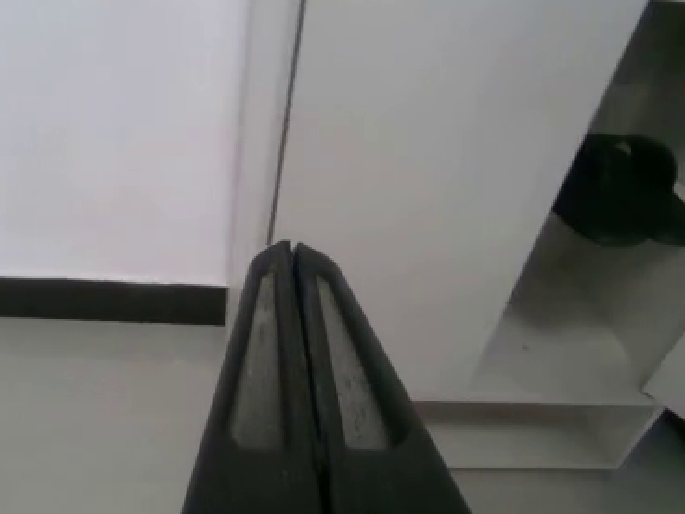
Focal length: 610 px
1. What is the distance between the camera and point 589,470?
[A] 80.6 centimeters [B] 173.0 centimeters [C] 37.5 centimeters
A
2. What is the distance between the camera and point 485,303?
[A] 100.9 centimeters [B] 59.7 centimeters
B
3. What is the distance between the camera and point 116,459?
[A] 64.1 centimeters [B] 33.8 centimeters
A
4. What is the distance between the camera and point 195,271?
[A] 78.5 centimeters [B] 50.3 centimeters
A
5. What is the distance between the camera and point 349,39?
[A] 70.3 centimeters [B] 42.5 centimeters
B
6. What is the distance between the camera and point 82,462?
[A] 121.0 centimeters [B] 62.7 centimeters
B
